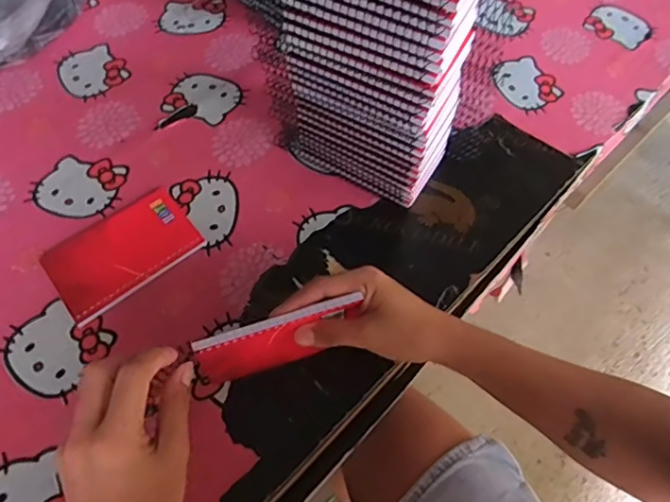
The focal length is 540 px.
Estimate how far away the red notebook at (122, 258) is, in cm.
51.4
